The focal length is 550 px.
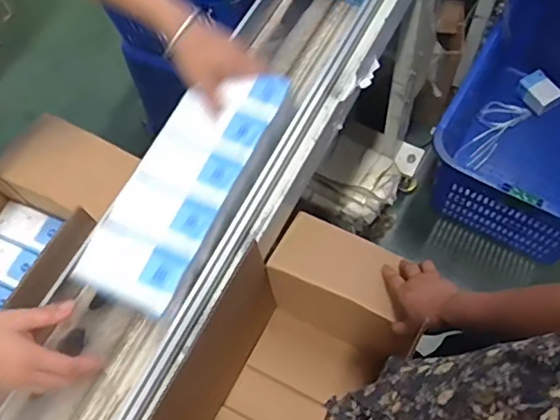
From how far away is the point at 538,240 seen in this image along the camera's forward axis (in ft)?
4.974

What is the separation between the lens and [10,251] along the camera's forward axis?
35.79 inches

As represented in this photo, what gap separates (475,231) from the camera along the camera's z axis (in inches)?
64.17

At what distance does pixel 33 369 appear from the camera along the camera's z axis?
1.931ft

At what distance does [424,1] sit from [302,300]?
2.056 feet

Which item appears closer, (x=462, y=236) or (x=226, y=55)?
(x=226, y=55)

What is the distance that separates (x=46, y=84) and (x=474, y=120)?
1464 mm

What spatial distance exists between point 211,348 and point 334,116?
483mm

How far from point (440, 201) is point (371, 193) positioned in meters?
0.283

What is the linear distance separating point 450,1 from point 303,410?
1130 mm

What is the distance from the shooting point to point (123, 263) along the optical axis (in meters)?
0.634

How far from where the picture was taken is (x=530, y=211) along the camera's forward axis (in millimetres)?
1319

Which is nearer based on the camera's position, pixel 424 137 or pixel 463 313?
pixel 463 313

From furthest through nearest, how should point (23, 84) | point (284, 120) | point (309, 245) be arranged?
point (23, 84), point (309, 245), point (284, 120)

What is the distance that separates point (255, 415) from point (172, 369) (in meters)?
0.370

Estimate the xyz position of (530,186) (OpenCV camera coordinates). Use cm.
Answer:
(81.8, -7.8, 173.8)

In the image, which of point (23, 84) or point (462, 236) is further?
point (23, 84)

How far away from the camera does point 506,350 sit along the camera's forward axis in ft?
1.102

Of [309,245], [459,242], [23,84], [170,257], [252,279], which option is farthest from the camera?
[23,84]

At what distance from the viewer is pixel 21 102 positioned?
1931 millimetres

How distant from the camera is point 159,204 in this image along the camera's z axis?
66.6 centimetres

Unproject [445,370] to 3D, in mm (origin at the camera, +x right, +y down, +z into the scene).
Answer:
(116, 113, 376)

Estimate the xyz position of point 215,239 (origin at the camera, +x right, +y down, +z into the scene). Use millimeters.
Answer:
(-75, 35, 653)
